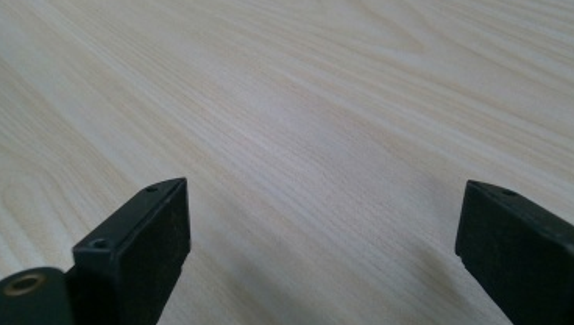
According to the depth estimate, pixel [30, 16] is 20.3 cm from the camera.
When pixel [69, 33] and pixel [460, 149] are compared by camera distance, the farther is pixel [69, 33].
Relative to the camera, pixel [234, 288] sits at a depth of 11.1 cm.
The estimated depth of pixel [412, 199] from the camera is 12.2 cm.
